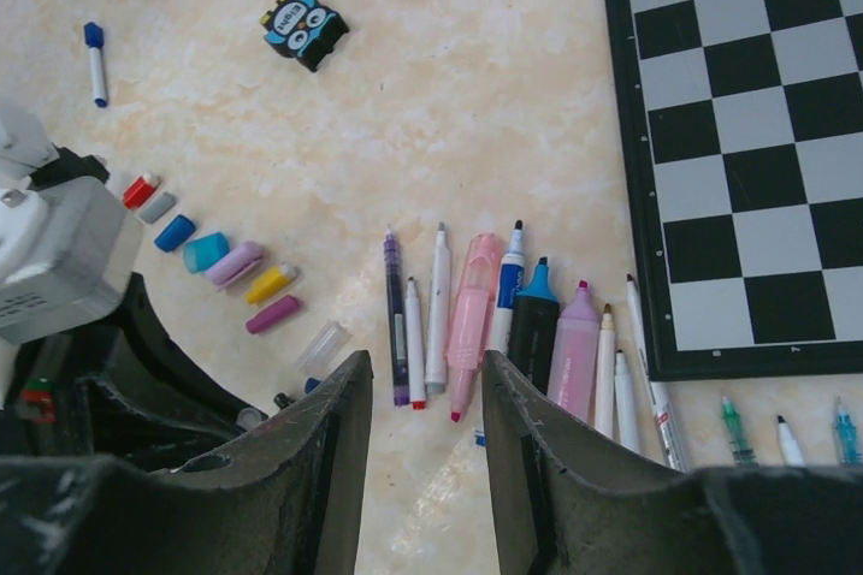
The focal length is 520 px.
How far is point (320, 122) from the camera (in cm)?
41.2
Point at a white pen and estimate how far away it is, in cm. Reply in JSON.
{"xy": [436, 371], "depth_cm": 31.9}
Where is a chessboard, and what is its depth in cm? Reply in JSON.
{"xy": [784, 93], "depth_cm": 28.5}
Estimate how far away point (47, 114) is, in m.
0.532
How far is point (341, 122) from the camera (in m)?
0.405
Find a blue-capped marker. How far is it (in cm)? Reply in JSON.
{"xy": [92, 30], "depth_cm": 52.5}
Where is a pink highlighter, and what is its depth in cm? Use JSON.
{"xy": [478, 280], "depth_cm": 32.5}
